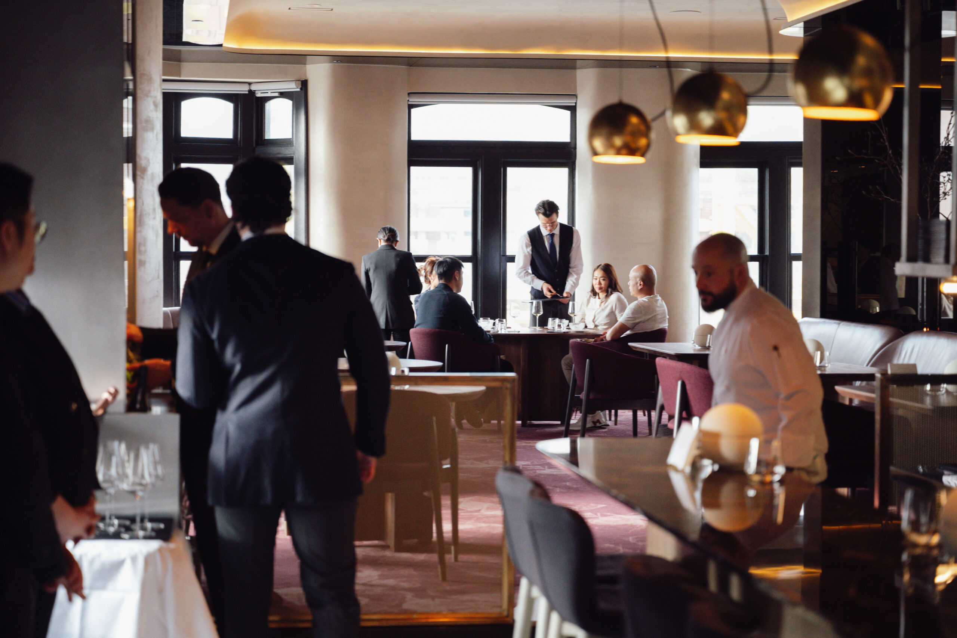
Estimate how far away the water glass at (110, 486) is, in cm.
450.0
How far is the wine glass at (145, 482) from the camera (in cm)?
492.0
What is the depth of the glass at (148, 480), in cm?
492.0
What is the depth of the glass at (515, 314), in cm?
1530.0
